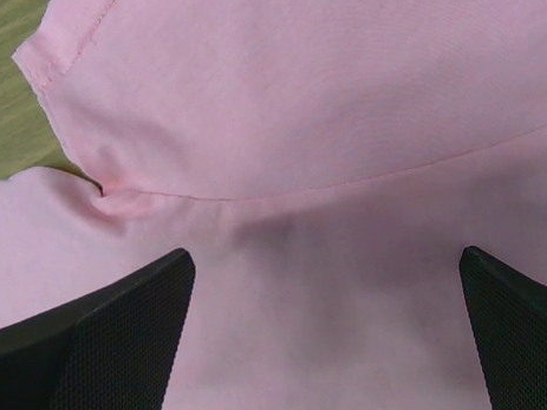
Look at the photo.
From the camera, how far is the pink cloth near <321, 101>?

15.9 cm

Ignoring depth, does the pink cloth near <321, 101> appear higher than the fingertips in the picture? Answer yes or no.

yes

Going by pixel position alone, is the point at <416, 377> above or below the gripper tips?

below

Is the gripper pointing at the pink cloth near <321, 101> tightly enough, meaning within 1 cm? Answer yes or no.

no

